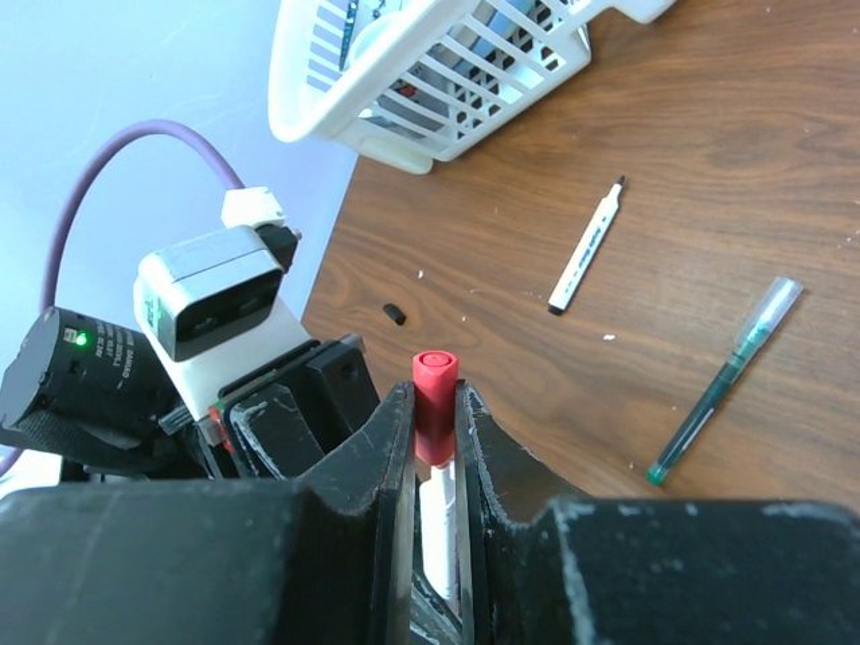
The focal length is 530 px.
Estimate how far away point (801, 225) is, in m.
0.295
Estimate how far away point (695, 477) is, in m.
0.310
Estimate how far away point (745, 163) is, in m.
0.325
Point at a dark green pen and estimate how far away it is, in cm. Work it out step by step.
Pixel: (719, 383)
Endpoints: (649, 482), (792, 280)
Span in pixels = √((792 − 649)² + (482 − 280)²) = 247 px
Real span ≈ 14.1 cm
Depth = focal length × real span ÷ span in pixels = 530 × 14.1 ÷ 247 = 30.3 cm
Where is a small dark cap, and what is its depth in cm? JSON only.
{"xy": [394, 313], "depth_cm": 55.6}
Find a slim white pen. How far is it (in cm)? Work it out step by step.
Pixel: (587, 246)
Endpoints: (553, 311), (624, 179)
Span in pixels = √((624 − 553)² + (311 − 179)²) = 150 px
Real span ≈ 11.0 cm
Depth = focal length × real span ÷ span in pixels = 530 × 11.0 ÷ 150 = 38.9 cm
